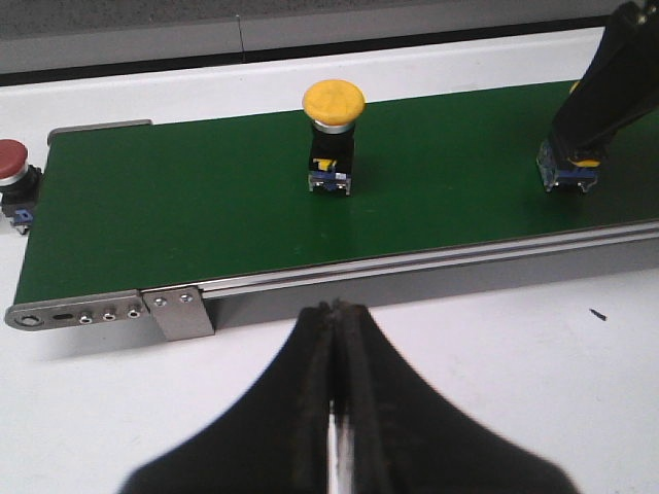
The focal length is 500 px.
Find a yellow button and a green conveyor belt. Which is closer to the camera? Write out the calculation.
Yellow button: pixel (333, 102), depth ≈ 30.7 cm
Green conveyor belt: pixel (154, 206), depth ≈ 35.2 cm
Compare the depths: 30.7 < 35.2
Closer: yellow button
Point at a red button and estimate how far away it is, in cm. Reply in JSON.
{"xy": [12, 151], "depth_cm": 37.3}
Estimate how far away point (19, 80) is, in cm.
53.6
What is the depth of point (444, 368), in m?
0.36
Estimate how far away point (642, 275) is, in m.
0.40
